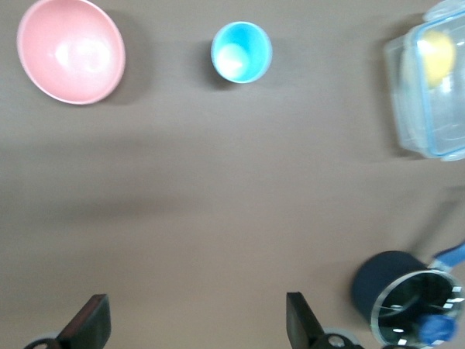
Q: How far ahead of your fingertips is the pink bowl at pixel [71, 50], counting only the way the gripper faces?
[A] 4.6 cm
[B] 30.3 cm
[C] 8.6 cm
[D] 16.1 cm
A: [B] 30.3 cm
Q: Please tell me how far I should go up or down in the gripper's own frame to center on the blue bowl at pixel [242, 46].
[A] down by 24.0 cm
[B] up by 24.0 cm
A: [B] up by 24.0 cm
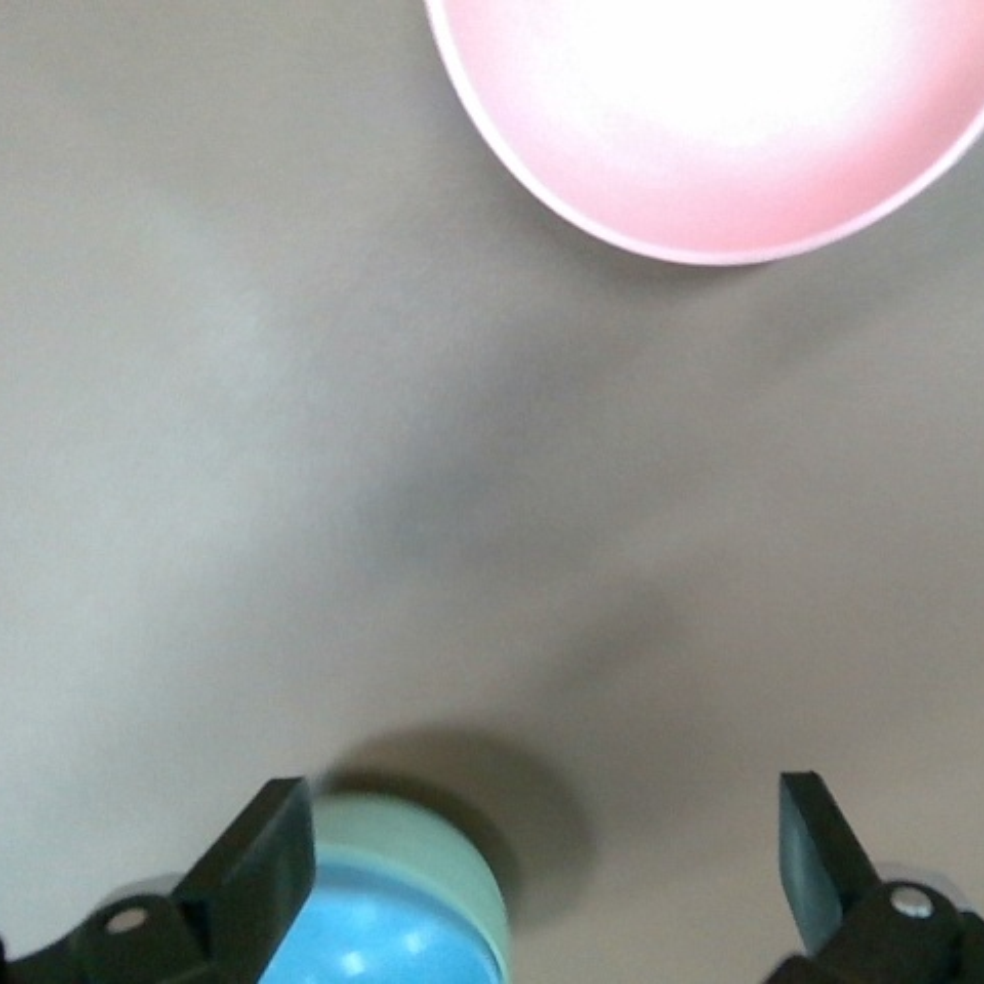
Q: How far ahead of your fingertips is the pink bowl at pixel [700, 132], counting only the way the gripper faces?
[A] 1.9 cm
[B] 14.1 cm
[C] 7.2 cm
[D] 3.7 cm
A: [C] 7.2 cm
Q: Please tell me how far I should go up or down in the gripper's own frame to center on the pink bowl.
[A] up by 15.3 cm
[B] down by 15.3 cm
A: [A] up by 15.3 cm
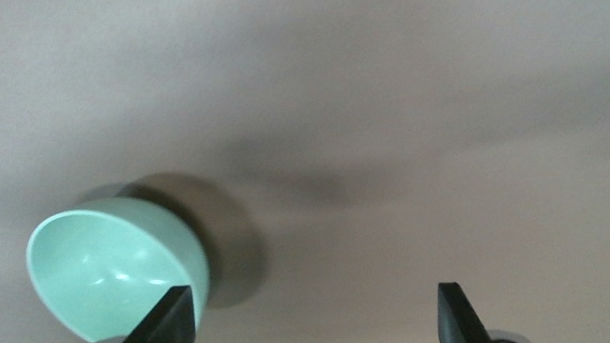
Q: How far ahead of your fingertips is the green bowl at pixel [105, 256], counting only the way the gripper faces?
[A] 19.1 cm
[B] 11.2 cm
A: [A] 19.1 cm
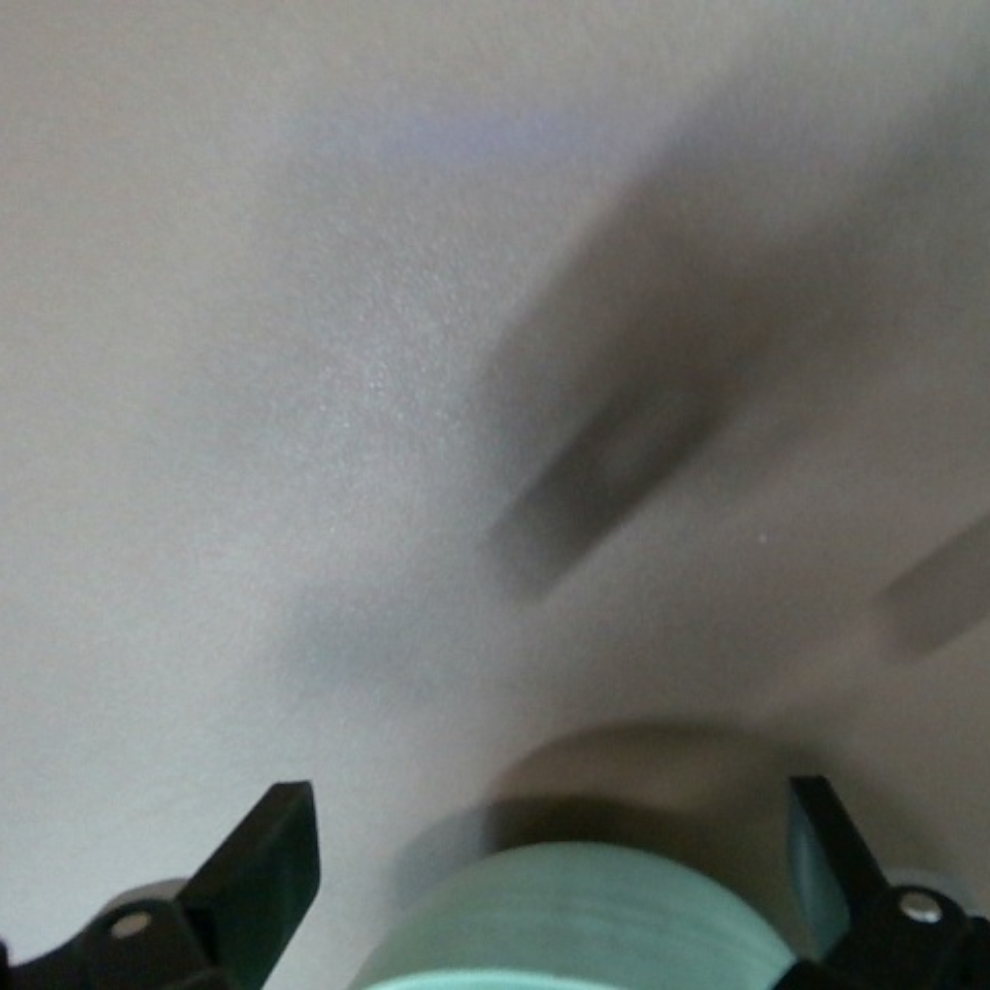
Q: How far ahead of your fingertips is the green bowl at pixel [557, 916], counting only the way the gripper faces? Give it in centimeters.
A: 1.8 cm.
